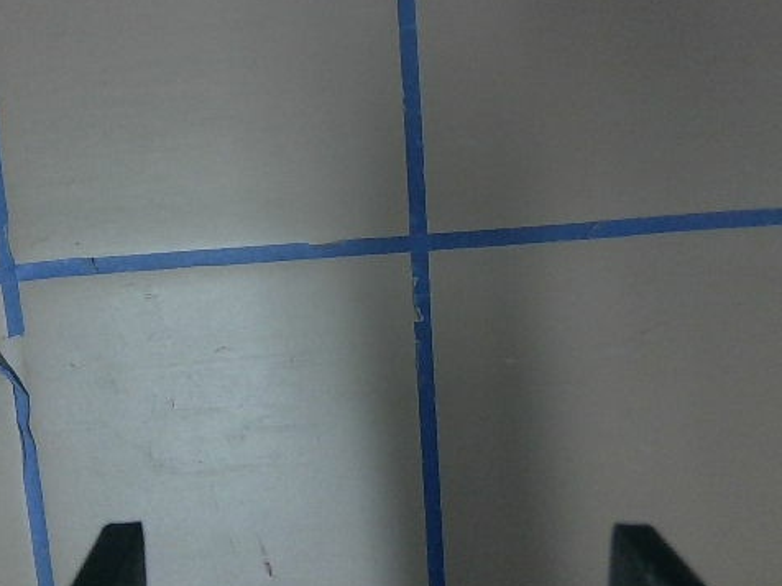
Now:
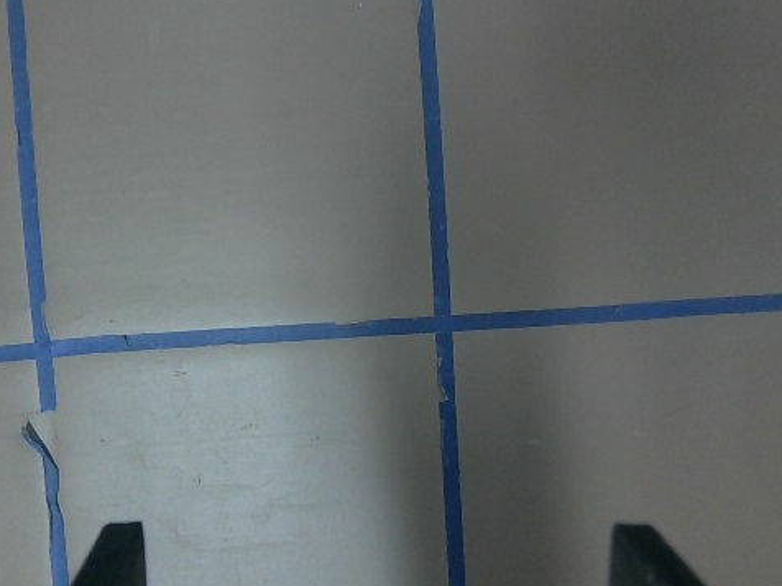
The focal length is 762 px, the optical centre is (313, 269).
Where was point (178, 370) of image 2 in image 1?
[148, 293]
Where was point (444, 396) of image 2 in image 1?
[419, 316]
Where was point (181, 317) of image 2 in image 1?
[150, 239]
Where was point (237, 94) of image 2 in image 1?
[202, 2]
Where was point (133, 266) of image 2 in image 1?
[98, 186]
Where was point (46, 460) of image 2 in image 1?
[16, 386]
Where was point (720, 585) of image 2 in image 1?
[692, 498]
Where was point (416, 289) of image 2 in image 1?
[391, 208]
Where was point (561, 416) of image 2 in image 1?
[537, 334]
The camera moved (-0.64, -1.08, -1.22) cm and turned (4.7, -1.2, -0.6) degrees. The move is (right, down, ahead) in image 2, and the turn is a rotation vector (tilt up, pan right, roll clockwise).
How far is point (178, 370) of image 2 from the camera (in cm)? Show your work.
In image 1: (148, 293)
Lens distortion: small
With the camera's turn undone = (148, 293) rotated by (-4.7, 1.2, 0.6) degrees = (163, 354)
Shift in y = 354 - 370 = -16 px
Pixels from centre = 354 - 269 = 85 px
Depth = (focal length * move down - pixels from centre * move ahead) / shift = (762 * (-1.08) - 85 * (-1.22)) / (-16) = (-822.96 - (-103.7)) / (-16) = -719.26 / (-16) = 45.0 cm
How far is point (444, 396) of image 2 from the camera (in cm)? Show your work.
In image 1: (419, 316)
Lens distortion: small
With the camera's turn undone = (419, 316) rotated by (-4.7, 1.2, 0.6) degrees = (435, 381)
Shift in y = 381 - 396 = -15 px
Pixels from centre = 381 - 269 = 112 px
Depth = (focal length * move down - pixels from centre * move ahead) / shift = (762 * (-1.08) - 112 * (-1.22)) / (-15) = (-822.96 - (-136.64)) / (-15) = -686.32 / (-15) = 45.8 cm
